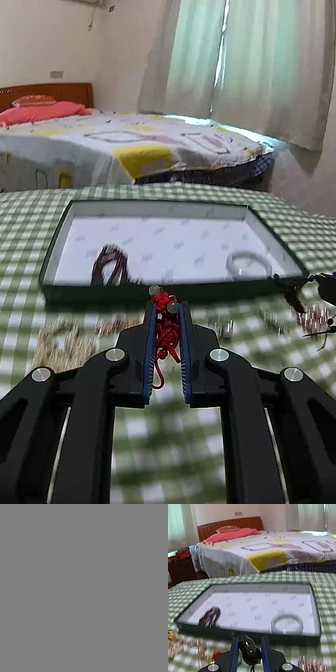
Input: what depth is point (169, 650) at
Use cm.
Output: Roughly 24.1 cm from the viewpoint.
Input: Compare point (274, 506) with the dark gourd pendant @ (250, 652): which one is closer to the camera?
Output: The dark gourd pendant @ (250, 652) is nearer.
Input: Quick check: how far is point (169, 650) from the dark gourd pendant @ (250, 652), in cm?
Output: It's about 24.1 cm.
Input: Of point (210, 527) and point (305, 575), is the latter farther from the camera?
Output: Nope
Input: In this picture, how far from the camera is point (252, 556), in cm?
Output: I'd say 64.8 cm.
Input: How far back from the lens is point (304, 610), in cm?
Output: I'd estimate 31.6 cm.
Input: Estimate how far from the lens point (273, 606) is. Use cm.
Output: Estimated at 35.0 cm.
